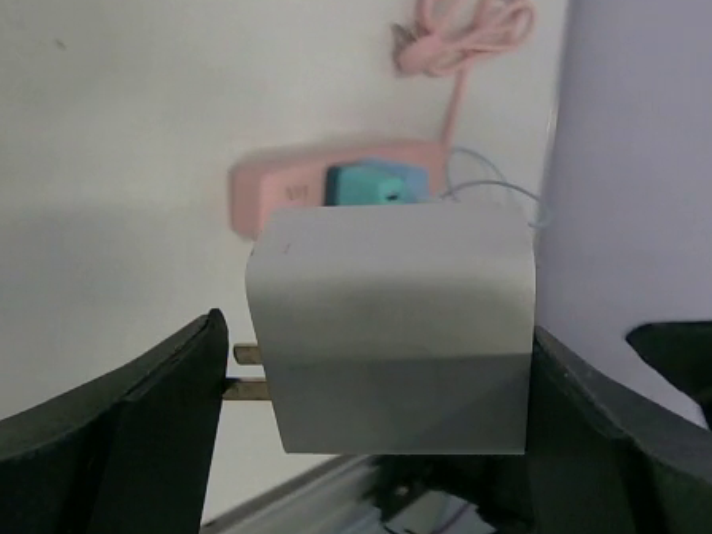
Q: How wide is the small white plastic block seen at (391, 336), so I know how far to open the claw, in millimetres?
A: 54 mm, roughly.
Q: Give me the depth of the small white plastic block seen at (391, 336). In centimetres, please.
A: The depth is 12.2 cm.
